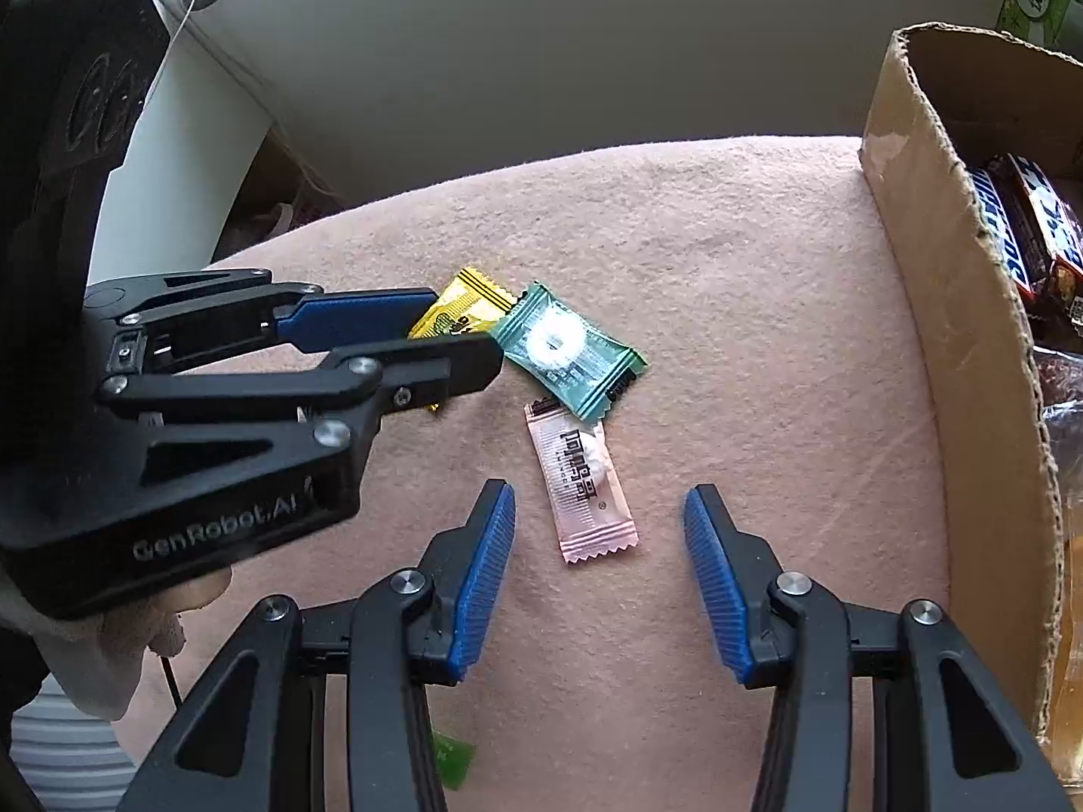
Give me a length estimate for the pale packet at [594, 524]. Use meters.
0.047

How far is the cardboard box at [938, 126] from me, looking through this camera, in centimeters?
7.2

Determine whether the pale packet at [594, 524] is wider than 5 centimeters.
No.

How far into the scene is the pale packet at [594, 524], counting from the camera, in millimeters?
125

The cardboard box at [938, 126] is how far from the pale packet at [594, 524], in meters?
0.136

